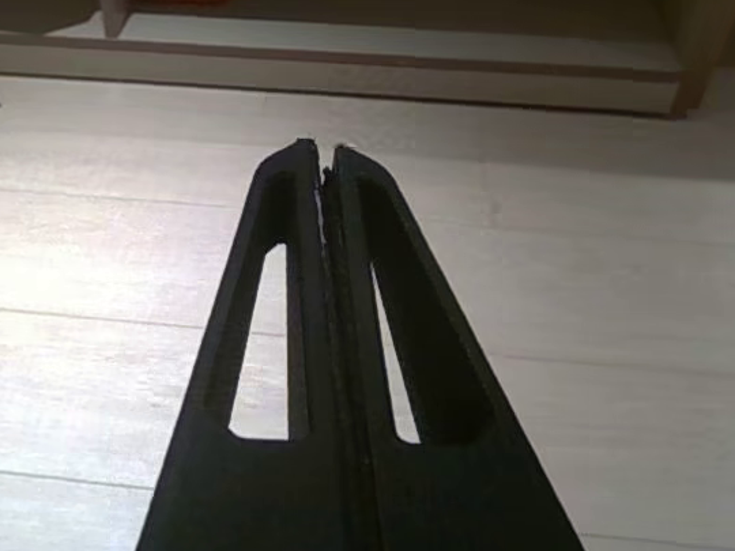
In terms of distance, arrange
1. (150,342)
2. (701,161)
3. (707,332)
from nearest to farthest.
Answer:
(150,342), (707,332), (701,161)

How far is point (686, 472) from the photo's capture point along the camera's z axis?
2.917 feet

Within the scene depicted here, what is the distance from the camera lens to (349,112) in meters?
1.227

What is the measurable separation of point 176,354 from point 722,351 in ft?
1.882

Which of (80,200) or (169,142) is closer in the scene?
(80,200)

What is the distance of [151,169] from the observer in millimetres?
1111

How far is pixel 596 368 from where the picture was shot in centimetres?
96.4

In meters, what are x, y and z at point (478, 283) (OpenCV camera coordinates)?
(0.121, 0.006, 1.029)

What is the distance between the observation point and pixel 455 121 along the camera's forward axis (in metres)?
1.232

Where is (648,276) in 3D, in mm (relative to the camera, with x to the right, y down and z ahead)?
(315, -2, 1064)

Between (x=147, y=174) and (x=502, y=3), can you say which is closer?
(x=147, y=174)

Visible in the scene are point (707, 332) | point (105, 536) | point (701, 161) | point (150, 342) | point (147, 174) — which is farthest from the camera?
point (701, 161)

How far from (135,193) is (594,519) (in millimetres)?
628

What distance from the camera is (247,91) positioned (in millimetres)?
1242

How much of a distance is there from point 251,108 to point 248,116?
0.021m

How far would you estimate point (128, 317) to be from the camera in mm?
944

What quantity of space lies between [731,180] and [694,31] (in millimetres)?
200

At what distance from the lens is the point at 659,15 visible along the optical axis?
131.7 cm

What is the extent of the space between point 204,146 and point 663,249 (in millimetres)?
580

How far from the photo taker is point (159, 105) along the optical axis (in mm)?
1202

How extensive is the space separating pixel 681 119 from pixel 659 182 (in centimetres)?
15.0

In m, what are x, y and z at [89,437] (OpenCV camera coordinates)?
(-0.269, 0.156, 0.840)

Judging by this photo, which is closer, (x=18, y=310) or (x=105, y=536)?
(x=105, y=536)
